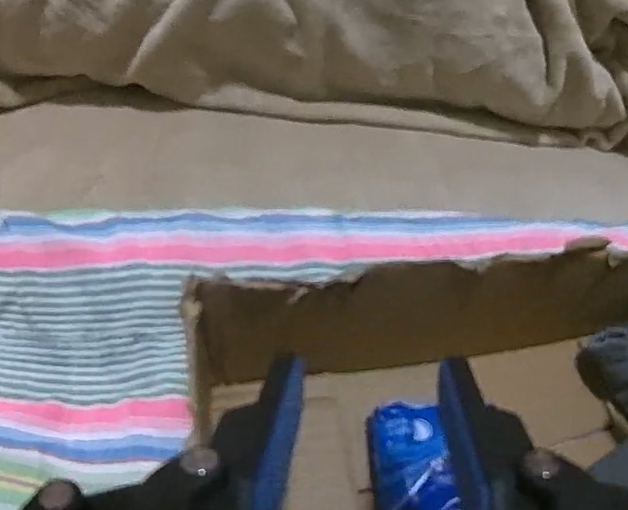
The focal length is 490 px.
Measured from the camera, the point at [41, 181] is 12 inches away.
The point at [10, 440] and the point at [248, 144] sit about 10 inches from each other.
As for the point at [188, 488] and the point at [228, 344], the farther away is the point at [228, 344].
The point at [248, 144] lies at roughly 14 inches from the camera.
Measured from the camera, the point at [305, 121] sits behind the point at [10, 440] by 8 inches.
